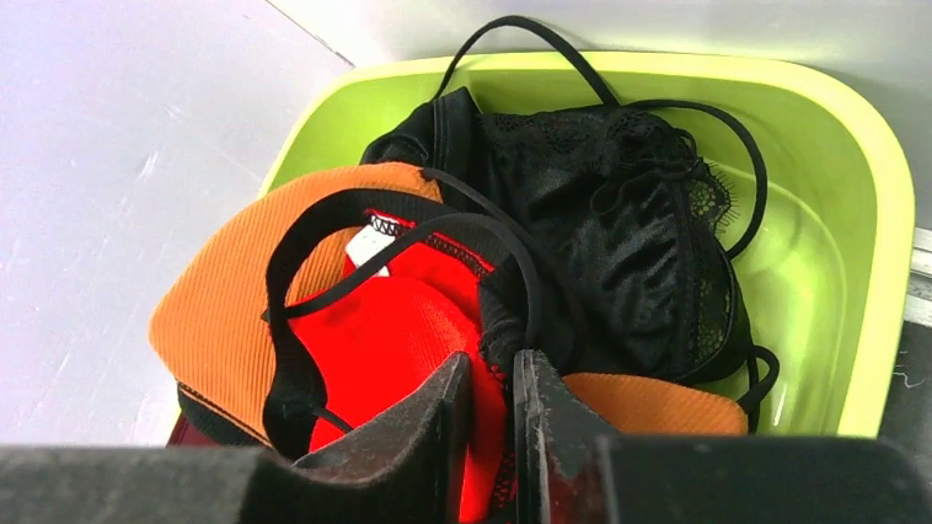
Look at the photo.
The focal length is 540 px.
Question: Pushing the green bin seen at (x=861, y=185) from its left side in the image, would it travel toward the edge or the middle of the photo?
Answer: The edge

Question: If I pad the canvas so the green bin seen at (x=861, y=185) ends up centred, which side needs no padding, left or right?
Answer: Left

